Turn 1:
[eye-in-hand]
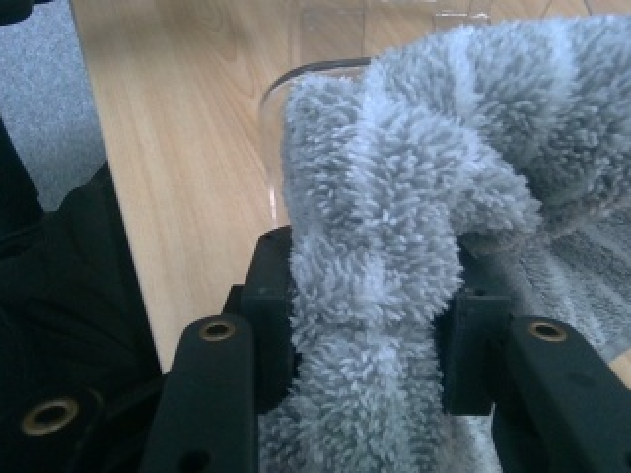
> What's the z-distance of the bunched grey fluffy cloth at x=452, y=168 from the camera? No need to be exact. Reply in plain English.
Depth: 8 cm.
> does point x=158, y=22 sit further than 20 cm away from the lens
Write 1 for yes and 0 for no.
1
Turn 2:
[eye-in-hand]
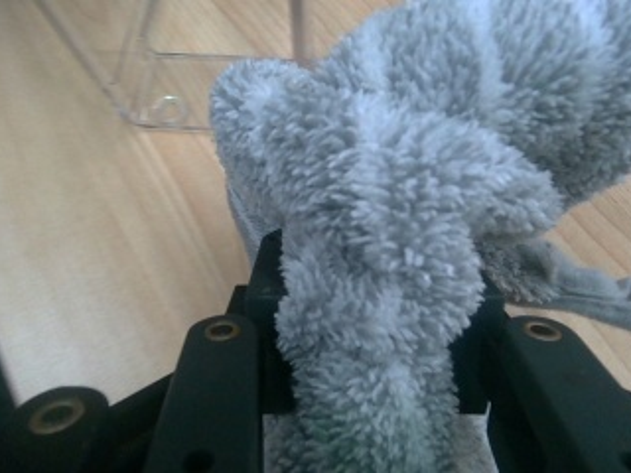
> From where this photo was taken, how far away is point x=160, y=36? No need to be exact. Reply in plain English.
Roughly 22 cm from the viewpoint.
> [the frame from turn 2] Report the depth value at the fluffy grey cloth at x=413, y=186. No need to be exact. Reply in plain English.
Somewhere near 7 cm.
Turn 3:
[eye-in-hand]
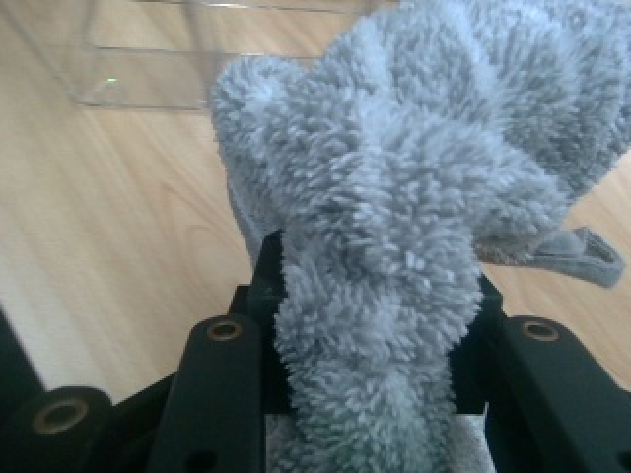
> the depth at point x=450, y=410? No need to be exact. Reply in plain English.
I'd say 7 cm.
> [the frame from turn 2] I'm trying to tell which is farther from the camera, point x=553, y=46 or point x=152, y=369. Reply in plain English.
The more distant is point x=152, y=369.
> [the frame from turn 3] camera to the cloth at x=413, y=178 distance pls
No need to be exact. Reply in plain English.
Close to 7 cm.
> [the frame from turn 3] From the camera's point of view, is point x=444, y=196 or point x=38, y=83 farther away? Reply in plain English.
I think point x=38, y=83.
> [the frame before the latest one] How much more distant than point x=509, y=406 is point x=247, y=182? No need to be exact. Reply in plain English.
About 2 cm.
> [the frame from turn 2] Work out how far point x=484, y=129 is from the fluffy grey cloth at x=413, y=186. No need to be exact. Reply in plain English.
Roughly 2 cm in a straight line.
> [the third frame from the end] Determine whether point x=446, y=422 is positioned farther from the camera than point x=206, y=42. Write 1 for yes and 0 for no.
0
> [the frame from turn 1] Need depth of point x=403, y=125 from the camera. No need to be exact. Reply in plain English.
8 cm from the camera.
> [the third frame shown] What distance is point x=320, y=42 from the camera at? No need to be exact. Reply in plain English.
I'd say 28 cm.
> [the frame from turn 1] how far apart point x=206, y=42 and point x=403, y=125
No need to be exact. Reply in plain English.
Roughly 28 cm in a straight line.
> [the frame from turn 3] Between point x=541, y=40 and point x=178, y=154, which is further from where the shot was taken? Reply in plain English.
Point x=178, y=154 sits farther back.
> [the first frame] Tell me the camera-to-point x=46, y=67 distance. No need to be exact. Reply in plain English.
Estimated at 117 cm.
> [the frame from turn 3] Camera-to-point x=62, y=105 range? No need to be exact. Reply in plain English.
About 25 cm.
